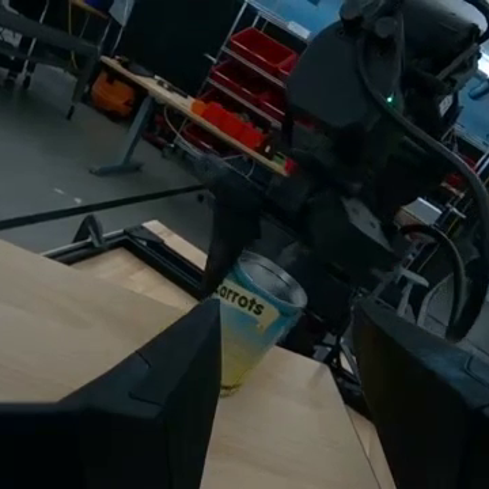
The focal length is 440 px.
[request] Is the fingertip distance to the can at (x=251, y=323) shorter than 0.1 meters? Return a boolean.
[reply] False
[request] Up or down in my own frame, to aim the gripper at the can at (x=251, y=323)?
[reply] Down
